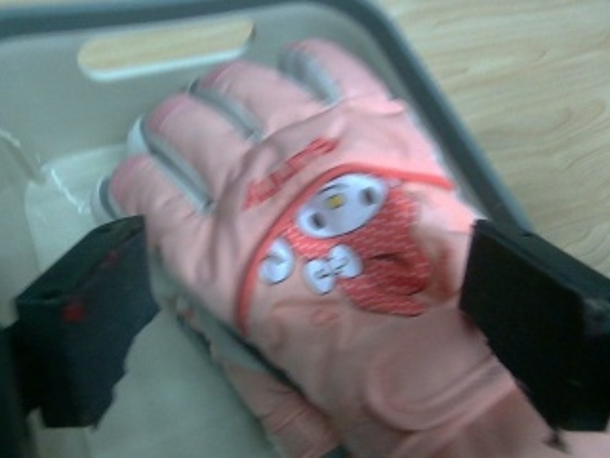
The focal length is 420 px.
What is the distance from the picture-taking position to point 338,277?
125 millimetres

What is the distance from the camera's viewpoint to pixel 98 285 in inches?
2.73

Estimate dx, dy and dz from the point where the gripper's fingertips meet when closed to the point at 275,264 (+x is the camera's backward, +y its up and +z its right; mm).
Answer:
(-14, -3, -9)

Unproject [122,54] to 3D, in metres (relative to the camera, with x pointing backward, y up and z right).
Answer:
(-0.245, 0.107, -0.112)

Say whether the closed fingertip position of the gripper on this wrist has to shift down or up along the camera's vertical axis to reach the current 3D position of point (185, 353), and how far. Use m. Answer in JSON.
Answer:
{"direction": "down", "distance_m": 0.052}

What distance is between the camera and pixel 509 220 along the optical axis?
170 mm

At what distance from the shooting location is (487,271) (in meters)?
0.087

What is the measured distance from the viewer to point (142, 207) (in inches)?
5.78

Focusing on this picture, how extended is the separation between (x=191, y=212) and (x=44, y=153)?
0.114 metres

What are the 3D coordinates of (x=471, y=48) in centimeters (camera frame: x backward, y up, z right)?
(-36.0, 15.2, 13.9)

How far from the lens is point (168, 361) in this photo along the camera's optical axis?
188mm

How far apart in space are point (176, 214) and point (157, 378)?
8.8cm

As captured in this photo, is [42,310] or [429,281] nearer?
[42,310]

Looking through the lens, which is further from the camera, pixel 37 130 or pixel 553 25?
pixel 553 25

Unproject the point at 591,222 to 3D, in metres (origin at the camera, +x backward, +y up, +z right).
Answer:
(-0.313, 0.005, 0.204)

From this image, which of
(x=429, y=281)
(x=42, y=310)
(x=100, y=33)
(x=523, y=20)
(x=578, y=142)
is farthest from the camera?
(x=523, y=20)

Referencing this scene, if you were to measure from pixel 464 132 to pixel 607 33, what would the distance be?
1.211ft

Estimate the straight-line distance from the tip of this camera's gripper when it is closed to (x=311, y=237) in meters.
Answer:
0.015

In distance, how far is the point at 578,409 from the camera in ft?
0.223

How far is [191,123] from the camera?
0.155 m

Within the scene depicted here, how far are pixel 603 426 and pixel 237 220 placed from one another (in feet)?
0.337

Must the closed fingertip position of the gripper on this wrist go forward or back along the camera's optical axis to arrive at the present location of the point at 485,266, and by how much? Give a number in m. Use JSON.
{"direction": "back", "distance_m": 0.027}

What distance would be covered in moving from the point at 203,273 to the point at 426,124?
0.120 metres

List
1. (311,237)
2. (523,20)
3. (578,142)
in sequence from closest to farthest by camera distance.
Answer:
(311,237) → (578,142) → (523,20)

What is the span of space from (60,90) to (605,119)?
411 millimetres

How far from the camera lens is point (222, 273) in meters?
0.133

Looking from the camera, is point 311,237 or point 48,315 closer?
point 48,315
